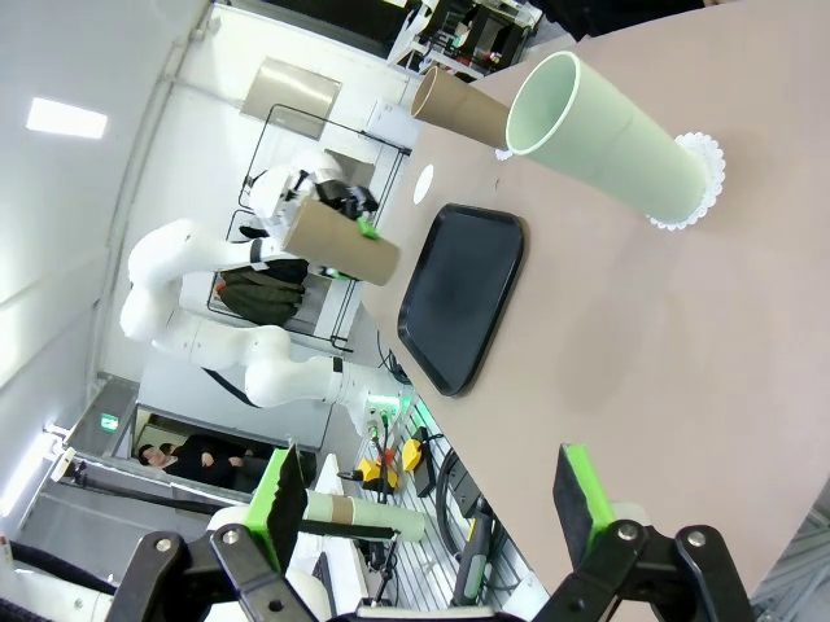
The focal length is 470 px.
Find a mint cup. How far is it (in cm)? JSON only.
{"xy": [572, 122], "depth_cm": 27.4}
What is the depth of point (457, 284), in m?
0.728
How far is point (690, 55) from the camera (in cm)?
36.2
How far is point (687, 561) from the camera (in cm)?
8.2
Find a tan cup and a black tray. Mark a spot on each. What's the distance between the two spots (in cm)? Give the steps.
Tan cup: at (445, 103), depth ≈ 61.1 cm
Black tray: at (457, 297), depth ≈ 71.5 cm
Offset in the image plane ≈ 27.0 cm
Depth offset = 71.5 - 61.1 = 10.4 cm
Straight-line distance = sqrt(offset in the image plane^2 + depth offset^2) = sqrt(27.0^2 + 10.4^2) = 28.9 cm
